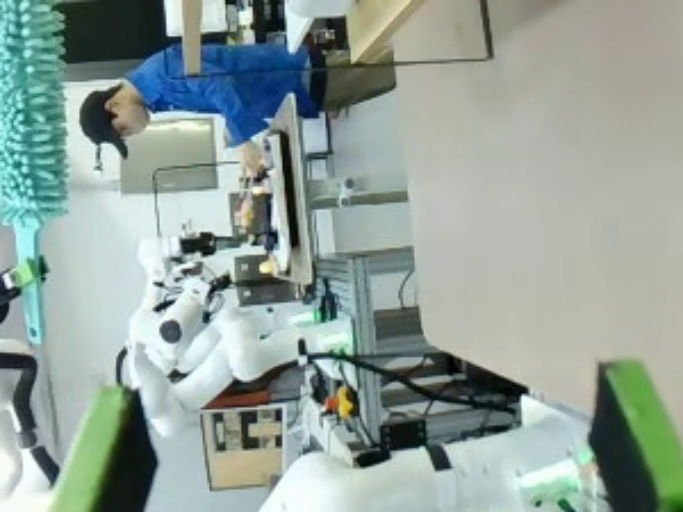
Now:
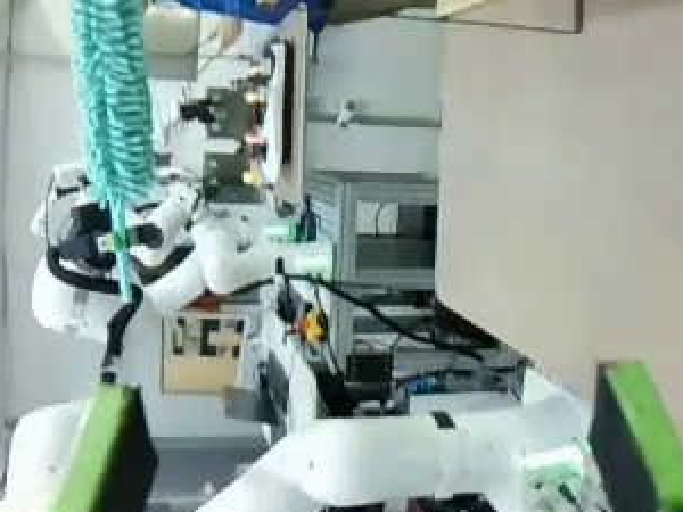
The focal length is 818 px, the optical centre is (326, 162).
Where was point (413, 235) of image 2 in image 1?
hidden
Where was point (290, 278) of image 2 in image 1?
[313, 358]
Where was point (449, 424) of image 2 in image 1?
[442, 455]
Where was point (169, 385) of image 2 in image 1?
[216, 482]
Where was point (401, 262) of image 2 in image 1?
hidden
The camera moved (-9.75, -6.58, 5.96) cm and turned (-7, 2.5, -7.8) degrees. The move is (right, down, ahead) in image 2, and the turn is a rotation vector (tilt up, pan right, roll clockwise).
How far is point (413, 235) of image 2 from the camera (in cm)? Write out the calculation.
Match in image 1: hidden, so can't triangulate
Depth ~ 283.6 cm
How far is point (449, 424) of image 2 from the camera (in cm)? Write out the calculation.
Match in image 1: (442, 455)
Lens distortion: too large to triangulate
Depth ~ 102.5 cm
